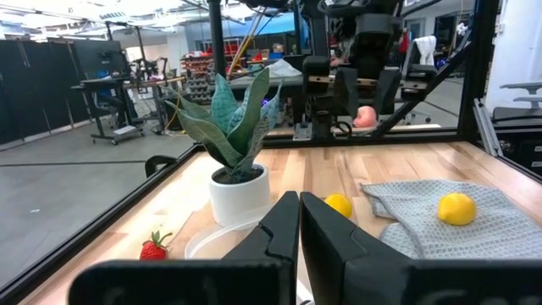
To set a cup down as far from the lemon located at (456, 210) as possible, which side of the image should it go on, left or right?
Left
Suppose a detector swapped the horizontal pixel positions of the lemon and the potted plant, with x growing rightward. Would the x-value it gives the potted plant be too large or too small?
Too large
